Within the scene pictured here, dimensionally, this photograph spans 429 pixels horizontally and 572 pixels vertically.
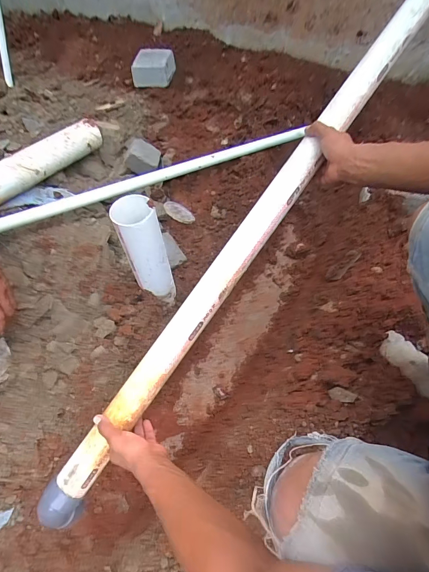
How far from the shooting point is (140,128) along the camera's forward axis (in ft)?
4.49

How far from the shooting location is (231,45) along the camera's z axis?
5.942 feet

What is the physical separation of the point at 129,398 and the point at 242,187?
0.80 meters

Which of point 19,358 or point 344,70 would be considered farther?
point 344,70

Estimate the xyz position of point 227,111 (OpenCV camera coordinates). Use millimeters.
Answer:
(47, -663, 1339)

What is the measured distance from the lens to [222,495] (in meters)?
0.57

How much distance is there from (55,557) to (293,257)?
110.9 cm

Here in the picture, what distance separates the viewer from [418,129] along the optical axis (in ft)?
4.83

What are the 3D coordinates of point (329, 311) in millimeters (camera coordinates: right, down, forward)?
(282, 68, 792)

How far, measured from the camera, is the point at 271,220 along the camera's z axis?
0.63 meters

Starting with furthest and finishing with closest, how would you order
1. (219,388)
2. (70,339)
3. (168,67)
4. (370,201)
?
(168,67), (370,201), (219,388), (70,339)

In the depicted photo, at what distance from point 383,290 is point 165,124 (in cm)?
107.4

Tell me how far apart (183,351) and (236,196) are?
669 mm

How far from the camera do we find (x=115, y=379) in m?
0.76

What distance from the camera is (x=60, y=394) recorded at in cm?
70.3

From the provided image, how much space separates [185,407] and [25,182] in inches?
31.22

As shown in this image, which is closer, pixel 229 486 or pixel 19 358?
pixel 229 486

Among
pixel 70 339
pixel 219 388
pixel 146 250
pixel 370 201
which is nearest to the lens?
pixel 146 250

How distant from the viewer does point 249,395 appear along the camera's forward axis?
2.641 feet

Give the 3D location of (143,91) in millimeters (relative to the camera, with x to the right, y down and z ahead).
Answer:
(-318, -849, 1542)

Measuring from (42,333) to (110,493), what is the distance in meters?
0.44

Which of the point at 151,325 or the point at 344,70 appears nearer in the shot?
the point at 151,325

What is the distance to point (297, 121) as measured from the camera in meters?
1.42
